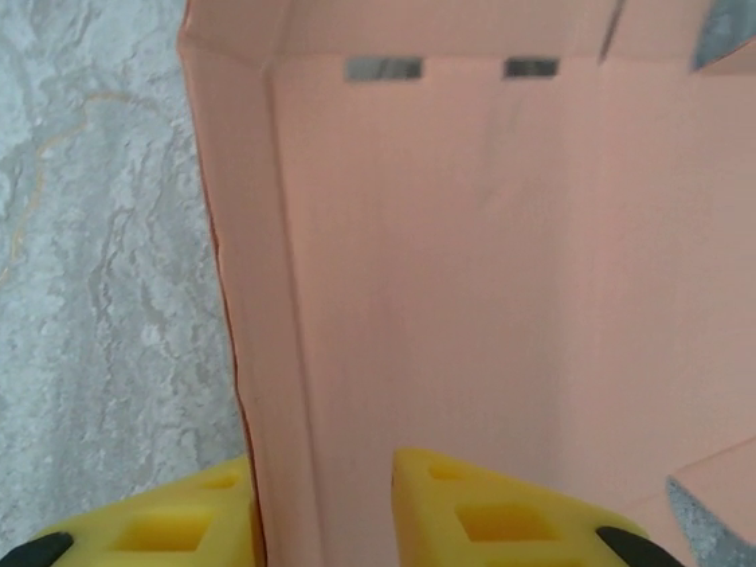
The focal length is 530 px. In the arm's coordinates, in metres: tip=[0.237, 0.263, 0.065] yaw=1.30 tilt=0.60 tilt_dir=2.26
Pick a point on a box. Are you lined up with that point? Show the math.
Box: at (485, 249)
Going straight down, the gripper lands at: (261, 415)
Error right in the image ≈ 0.068 m
Error up in the image ≈ 0.046 m
Image right, in the arm's axes = (cos(yaw), sin(yaw)) = (cos(1.30), sin(1.30)) = (0.267, 0.964)
Image up, in the arm's axes = (-sin(yaw), cos(yaw)) = (-0.964, 0.267)
Move = error right × image right + error up × image up = 0.068 × (0.267, 0.964) + 0.046 × (-0.964, 0.267) = (-0.026, 0.078) m
Goal = tip + move = (0.237, 0.263) + (-0.026, 0.078) = (0.211, 0.341) m
Distance to move = √((-0.026)² + 0.078²) = 0.082 m
Lined up (within 0.02 m)? 0.082 ≥ 0.02, so no
